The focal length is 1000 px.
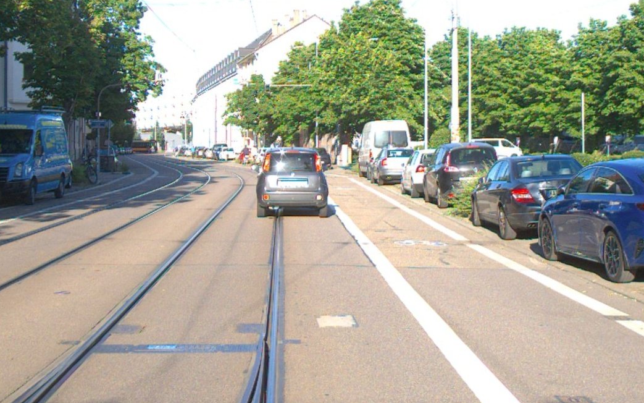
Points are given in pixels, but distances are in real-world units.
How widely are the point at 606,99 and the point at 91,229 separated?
5735 centimetres

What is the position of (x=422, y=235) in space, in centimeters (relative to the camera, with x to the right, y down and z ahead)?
(189, 60, 1891)

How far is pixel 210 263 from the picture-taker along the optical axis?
13.9 meters

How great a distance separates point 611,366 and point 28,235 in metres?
13.3

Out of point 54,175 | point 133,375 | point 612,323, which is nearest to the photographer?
point 133,375

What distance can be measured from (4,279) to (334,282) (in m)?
4.05

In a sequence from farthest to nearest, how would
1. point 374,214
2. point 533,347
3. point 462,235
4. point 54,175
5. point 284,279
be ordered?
point 54,175 → point 374,214 → point 462,235 → point 284,279 → point 533,347

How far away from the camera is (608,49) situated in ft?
249

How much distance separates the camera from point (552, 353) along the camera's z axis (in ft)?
26.1

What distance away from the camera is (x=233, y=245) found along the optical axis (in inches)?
641

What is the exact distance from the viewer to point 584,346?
8.29m

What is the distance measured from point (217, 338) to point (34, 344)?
4.82ft

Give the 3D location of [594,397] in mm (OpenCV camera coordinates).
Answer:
(1759, 1202, 6541)

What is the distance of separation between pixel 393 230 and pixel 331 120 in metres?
47.4

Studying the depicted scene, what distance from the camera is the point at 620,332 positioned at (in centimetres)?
897

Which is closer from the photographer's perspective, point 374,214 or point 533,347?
point 533,347

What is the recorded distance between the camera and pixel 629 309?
10247mm

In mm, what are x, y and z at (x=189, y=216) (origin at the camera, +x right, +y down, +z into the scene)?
(-3080, 322, 23231)

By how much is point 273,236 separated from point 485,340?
9745mm

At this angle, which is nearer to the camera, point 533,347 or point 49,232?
point 533,347

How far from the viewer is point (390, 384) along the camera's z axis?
6.86 metres

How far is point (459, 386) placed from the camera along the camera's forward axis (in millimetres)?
6793

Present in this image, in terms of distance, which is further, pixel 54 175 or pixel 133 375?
pixel 54 175
